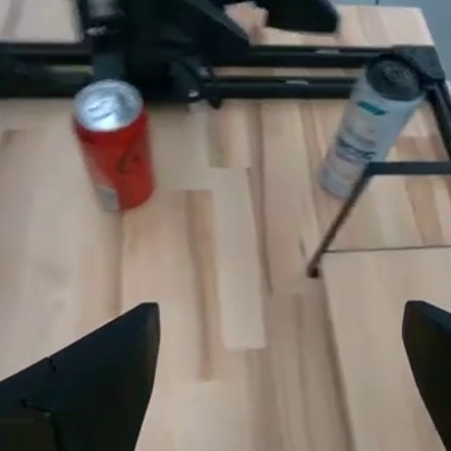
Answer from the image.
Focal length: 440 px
**Question:** Tell me how long the red cola can @ [110, 116] is, end to end.
1) 12.6 cm 2) 43.6 cm 3) 23.5 cm
**Answer:** 1

**Question:** width of the red cola can @ [110, 116]?
1) 5.7 cm 2) 2.7 cm 3) 0.6 cm 4) 1.3 cm
**Answer:** 1

